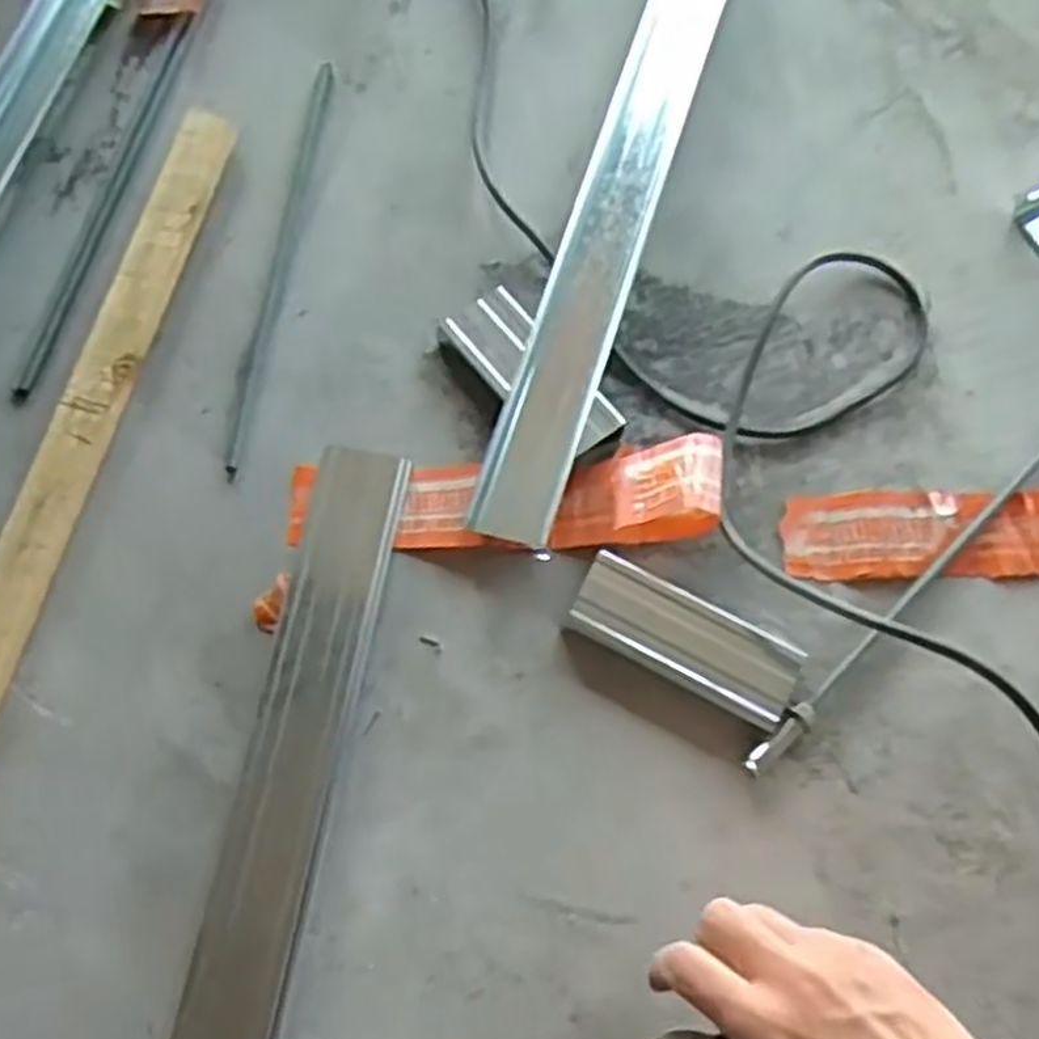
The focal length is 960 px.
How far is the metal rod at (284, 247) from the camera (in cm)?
63.0
